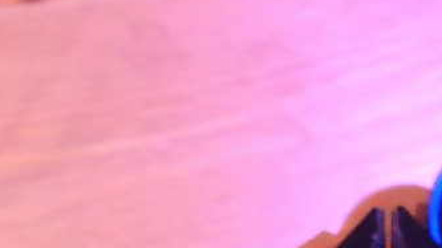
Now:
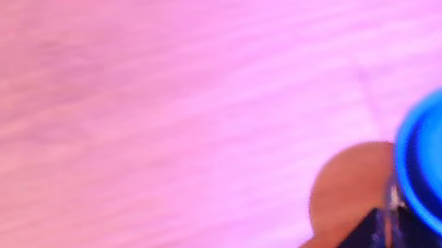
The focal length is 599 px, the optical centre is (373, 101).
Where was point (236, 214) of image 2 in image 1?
hidden
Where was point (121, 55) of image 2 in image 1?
[325, 53]
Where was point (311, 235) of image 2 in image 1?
out of view
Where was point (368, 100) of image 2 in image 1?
out of view
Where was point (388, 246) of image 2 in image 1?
on the gripper
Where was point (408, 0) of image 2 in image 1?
out of view
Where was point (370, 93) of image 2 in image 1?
out of view
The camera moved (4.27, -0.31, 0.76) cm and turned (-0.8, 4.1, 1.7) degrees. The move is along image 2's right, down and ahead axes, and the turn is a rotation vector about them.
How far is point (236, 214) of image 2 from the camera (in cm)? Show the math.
Match in image 1: hidden, so can't triangulate
Depth by eye ≈ 15.7 cm
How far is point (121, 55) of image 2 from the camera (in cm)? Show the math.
Match in image 1: (325, 53)
Lens distortion: small
Without the rotation = (325, 53) rotated by (0.8, -4.1, -1.7) degrees = (280, 46)
Parallax in x = 280 - 121 = 159 px
Pixels from centre = 280 - 373 = -93 px
Depth = (focal length · move right - pixels from centre · move ahead) / parallax = (599 · 4.27 - (-93) · 0.76) / 159 = (2557.73 - (-70.68)) / 159 = 2628.41 / 159 = 16.5 cm
